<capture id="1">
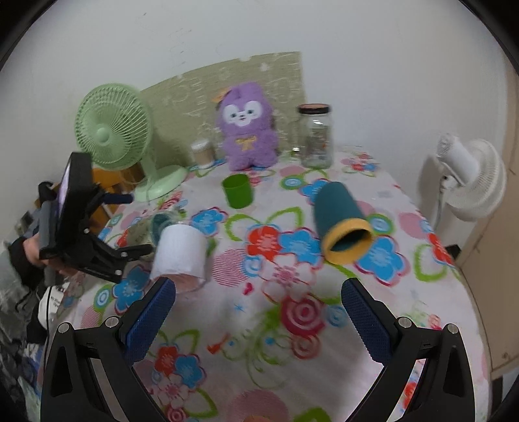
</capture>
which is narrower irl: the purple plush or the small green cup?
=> The small green cup.
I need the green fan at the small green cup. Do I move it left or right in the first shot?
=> Right.
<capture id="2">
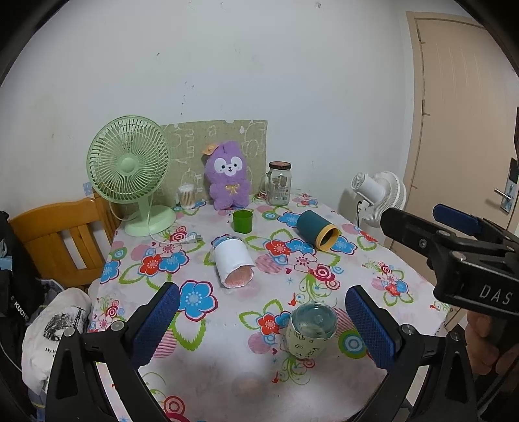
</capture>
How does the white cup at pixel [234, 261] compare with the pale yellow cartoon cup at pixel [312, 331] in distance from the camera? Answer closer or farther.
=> Farther.
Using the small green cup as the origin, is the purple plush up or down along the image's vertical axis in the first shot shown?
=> Up.
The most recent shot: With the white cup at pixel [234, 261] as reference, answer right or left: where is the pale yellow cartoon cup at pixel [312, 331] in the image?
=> Right.
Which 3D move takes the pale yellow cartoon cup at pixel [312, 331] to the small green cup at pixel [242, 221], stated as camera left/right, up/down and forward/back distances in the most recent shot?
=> Left: 4.3 in; up: 5.5 in; forward: 11.4 in.
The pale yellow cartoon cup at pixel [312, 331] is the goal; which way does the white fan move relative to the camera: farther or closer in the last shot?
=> Closer.
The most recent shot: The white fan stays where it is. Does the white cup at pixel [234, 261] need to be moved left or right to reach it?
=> Right.
